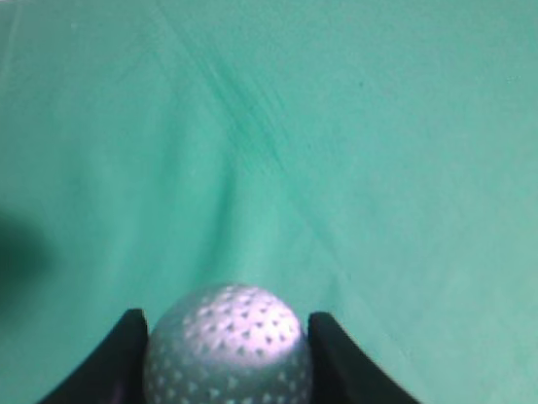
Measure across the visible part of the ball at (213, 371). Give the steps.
Physical size ≈ 3.5 cm
Edges: (144, 371), (311, 371)
Size in the image = 311 − 144 = 167 px
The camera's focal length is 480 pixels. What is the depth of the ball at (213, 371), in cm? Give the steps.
Distance from the camera = focal length × physical size ÷ size in the image = 480 × 3.5 ÷ 167 = 10.1 cm
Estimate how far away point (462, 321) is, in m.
0.251
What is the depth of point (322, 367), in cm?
9.5
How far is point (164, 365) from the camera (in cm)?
9.6
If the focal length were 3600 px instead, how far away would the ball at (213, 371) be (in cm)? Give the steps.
Distance from the camera = focal length × physical size ÷ size in the image = 3600 × 3.5 ÷ 167 = 75.4 cm
